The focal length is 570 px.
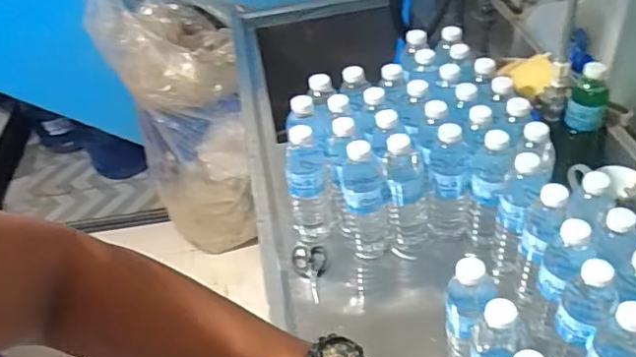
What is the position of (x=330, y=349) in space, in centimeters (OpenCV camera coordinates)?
(1.0, 13.7, 45.0)

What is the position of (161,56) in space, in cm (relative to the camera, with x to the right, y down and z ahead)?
(-40.6, -31.9, 154.3)

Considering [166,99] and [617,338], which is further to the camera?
[166,99]

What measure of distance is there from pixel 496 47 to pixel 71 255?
940mm

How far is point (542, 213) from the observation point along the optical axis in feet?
2.358

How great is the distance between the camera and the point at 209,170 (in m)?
1.770

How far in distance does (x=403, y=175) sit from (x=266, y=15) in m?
0.898

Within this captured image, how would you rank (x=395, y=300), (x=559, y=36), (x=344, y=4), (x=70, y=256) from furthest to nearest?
1. (x=344, y=4)
2. (x=559, y=36)
3. (x=395, y=300)
4. (x=70, y=256)

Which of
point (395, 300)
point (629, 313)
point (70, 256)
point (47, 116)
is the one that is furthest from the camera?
point (47, 116)

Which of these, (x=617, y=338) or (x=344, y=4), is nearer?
(x=617, y=338)

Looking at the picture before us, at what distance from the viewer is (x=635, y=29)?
0.971 m

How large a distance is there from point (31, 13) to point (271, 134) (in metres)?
0.735

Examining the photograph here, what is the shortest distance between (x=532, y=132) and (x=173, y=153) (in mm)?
1251

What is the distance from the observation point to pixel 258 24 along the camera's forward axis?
1564 mm

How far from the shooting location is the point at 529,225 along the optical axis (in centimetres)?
73.5

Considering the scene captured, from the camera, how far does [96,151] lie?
2.416m

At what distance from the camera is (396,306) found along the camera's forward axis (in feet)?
2.859

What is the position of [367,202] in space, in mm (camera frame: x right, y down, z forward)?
(74, 35, 836)

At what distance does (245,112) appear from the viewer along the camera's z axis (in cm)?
155.2

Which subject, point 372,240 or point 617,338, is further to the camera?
point 372,240

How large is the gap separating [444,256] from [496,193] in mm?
145

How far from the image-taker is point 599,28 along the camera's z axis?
41.92 inches

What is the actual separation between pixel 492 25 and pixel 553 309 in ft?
2.110
